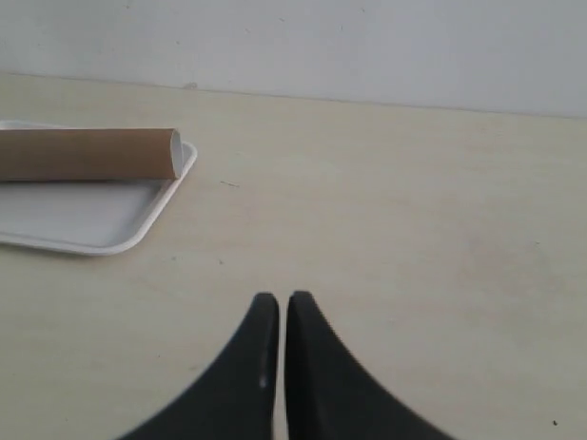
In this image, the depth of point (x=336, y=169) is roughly 500mm.
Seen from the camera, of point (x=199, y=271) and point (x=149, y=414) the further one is point (x=199, y=271).
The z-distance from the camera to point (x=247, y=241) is 399mm.
